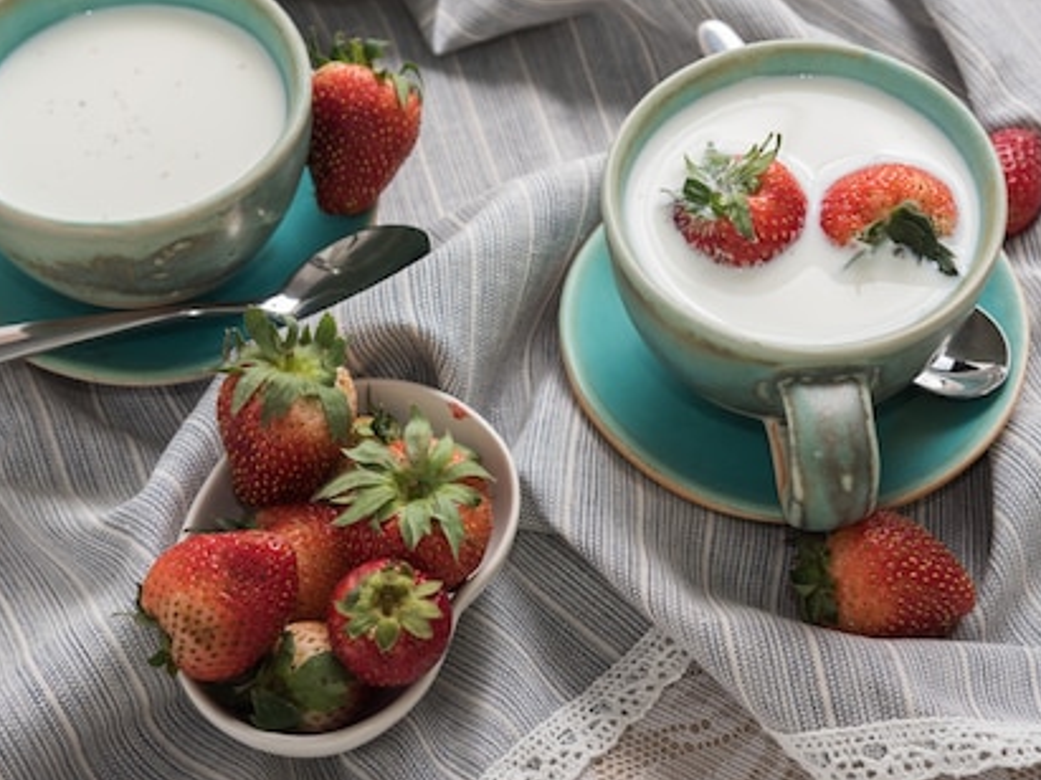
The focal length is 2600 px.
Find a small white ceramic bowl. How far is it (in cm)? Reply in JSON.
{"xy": [462, 596], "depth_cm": 68.1}
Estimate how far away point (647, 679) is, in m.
0.702
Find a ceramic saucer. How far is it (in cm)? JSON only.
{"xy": [738, 441], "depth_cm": 71.6}
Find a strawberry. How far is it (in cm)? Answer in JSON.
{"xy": [284, 408], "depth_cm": 67.4}
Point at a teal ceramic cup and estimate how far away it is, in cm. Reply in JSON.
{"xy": [796, 355], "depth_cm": 65.8}
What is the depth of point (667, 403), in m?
0.725
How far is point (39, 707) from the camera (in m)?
0.689
